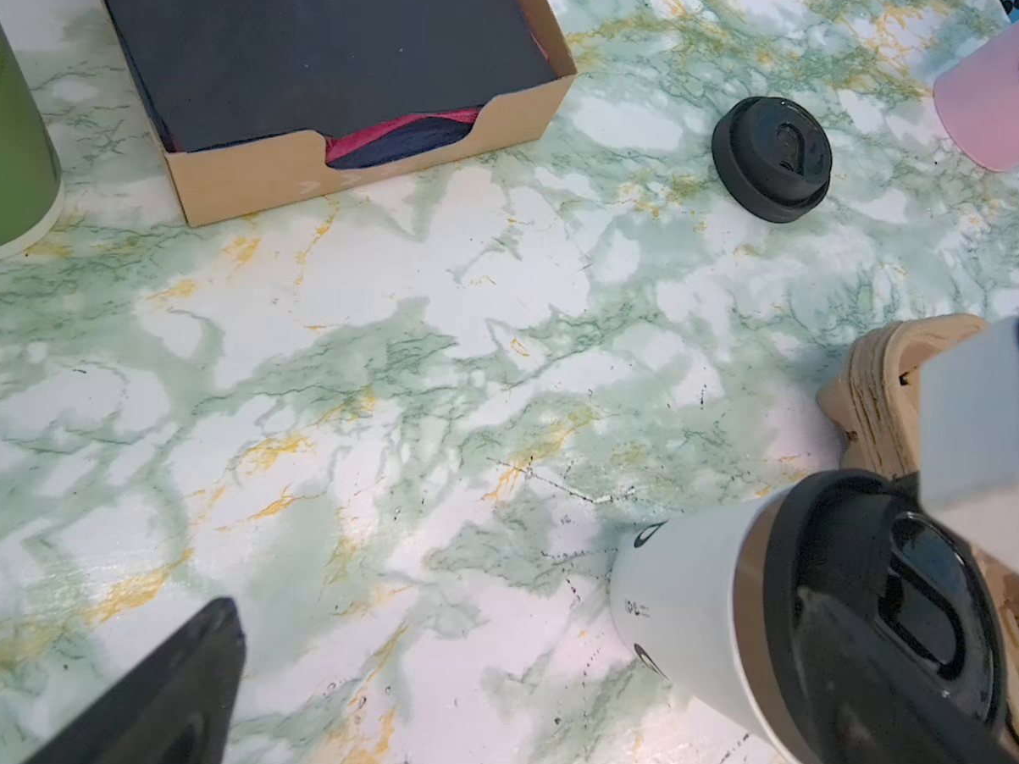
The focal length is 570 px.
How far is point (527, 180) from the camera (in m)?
0.351
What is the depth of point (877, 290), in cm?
42.5
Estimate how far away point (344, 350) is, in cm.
28.2
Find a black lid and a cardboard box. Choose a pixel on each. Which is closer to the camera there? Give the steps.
Black lid: pixel (773, 154), depth ≈ 39.2 cm
Cardboard box: pixel (242, 179), depth ≈ 25.6 cm
Compare the depths: 25.6 < 39.2
Closer to the camera: cardboard box
